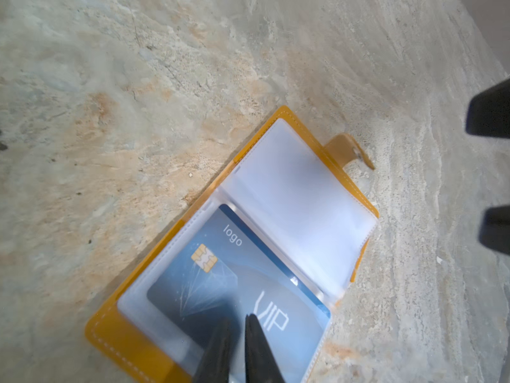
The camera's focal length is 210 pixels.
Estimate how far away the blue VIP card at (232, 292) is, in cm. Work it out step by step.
True span ≈ 8.7 cm
Opposite edges: (183, 248), (310, 363)
Span in pixels = sqrt((310 - 183)^2 + (363 - 248)^2) = 171 px
Depth = focal length * true span / span in pixels = 210 * 8.7 / 171 = 10.7 cm
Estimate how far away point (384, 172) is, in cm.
18.2
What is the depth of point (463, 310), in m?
0.181
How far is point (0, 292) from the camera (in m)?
0.082
